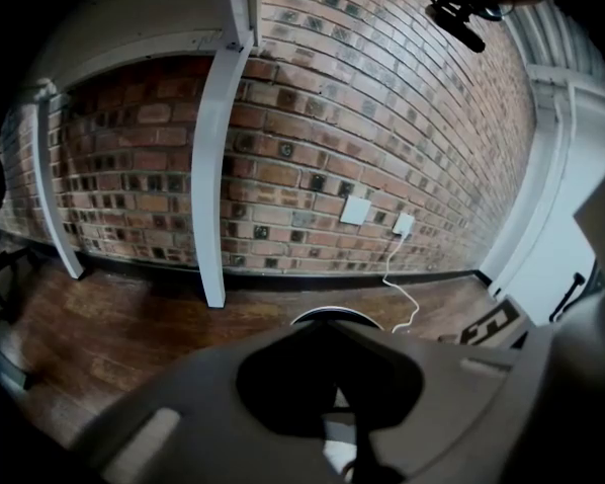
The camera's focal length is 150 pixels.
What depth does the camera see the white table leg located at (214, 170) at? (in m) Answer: 0.255 m
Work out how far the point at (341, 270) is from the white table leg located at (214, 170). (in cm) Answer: 52.3 cm
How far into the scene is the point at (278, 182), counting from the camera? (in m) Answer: 0.373 m
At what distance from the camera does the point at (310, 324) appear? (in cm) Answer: 9.6 cm
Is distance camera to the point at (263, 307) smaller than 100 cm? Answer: yes
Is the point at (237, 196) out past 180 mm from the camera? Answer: yes
